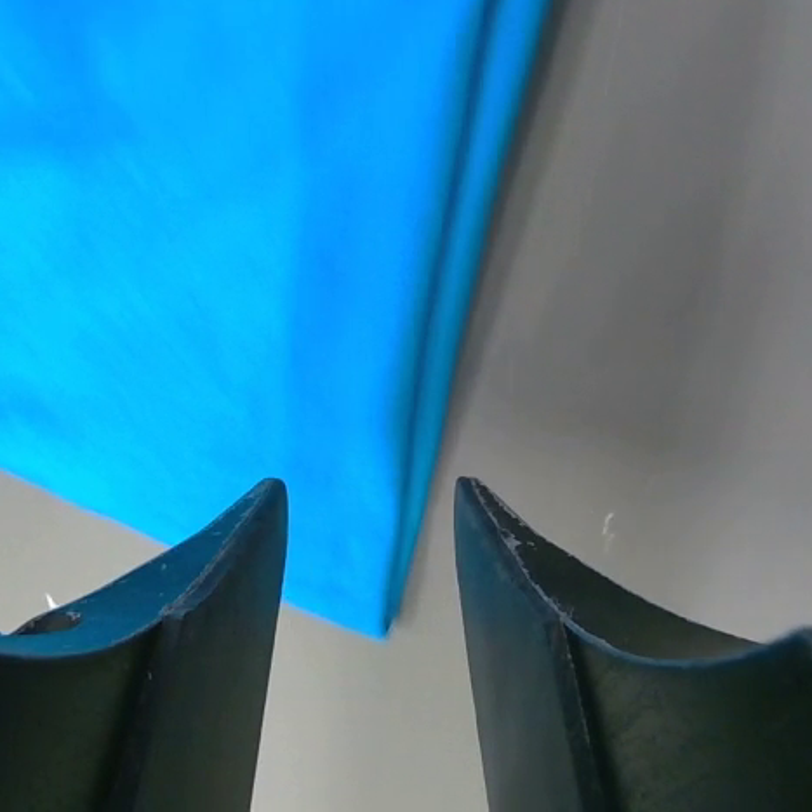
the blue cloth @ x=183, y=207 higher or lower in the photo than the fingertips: higher
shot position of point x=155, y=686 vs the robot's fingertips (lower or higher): lower
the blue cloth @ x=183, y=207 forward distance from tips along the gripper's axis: 2.7 inches
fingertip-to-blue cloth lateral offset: 1.9 inches left
